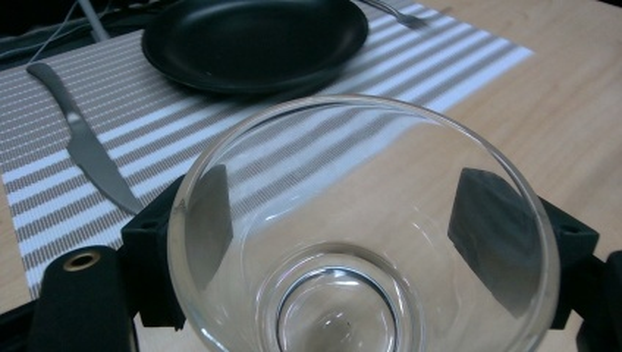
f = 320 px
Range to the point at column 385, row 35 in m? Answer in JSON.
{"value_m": 0.34}
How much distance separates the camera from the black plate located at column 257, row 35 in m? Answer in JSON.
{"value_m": 0.33}
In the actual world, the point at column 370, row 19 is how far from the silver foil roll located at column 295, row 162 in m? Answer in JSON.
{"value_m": null}
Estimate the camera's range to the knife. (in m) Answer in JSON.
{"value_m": 0.23}
